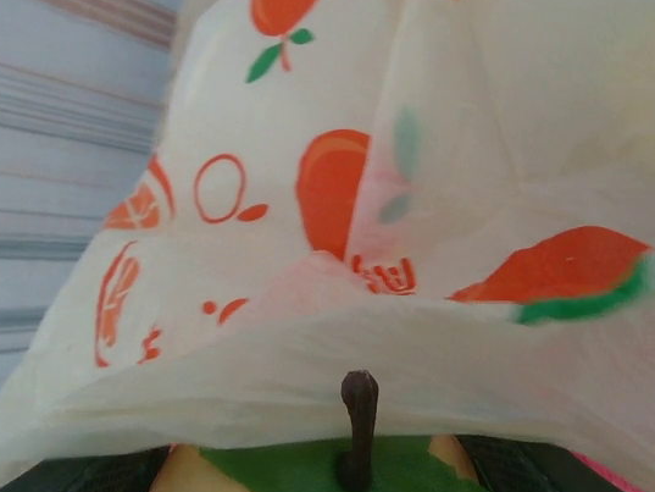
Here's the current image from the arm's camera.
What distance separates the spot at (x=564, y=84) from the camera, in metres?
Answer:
0.197 metres.
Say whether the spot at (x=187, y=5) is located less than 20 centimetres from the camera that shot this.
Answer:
No.
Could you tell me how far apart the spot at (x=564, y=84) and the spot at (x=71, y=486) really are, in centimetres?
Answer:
21.1 centimetres.
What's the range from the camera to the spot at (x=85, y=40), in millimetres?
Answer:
410 millimetres.
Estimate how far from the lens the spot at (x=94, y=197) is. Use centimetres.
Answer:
45.9 centimetres.
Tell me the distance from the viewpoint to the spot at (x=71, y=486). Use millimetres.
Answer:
60 millimetres.
